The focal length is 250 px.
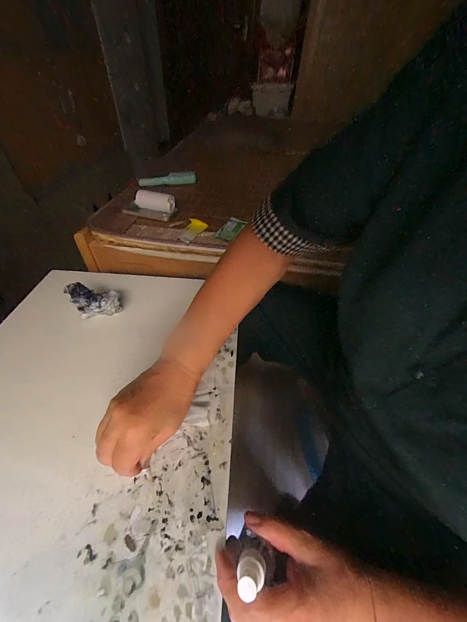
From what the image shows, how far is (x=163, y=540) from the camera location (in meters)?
0.228

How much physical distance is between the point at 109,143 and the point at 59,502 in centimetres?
60.1

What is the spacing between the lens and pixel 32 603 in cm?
19.5

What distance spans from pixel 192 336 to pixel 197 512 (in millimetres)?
174

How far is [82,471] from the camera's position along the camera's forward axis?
0.862 ft

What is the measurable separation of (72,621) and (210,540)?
118mm

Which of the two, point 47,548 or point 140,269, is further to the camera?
point 140,269

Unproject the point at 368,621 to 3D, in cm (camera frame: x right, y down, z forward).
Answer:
(10.6, 24.2, 19.8)

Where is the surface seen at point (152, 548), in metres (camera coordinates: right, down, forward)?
(-0.075, 0.217, 0.223)

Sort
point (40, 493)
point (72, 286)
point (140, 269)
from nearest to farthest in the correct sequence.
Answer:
point (40, 493) < point (72, 286) < point (140, 269)

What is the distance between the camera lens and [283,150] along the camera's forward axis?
595mm

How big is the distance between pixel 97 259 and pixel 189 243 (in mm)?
269

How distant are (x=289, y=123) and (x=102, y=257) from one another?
0.546 m

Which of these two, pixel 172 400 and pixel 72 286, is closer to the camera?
pixel 172 400

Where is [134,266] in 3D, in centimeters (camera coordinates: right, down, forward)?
(-26.5, -12.1, 64.7)

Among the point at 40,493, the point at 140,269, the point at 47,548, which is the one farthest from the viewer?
the point at 140,269

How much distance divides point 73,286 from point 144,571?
36.2 centimetres

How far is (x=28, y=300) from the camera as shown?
0.424 metres

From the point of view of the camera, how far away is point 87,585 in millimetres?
206

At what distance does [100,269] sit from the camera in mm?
667

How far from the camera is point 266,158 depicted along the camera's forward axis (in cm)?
60.8

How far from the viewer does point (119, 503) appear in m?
0.244

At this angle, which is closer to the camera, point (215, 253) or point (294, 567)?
point (294, 567)
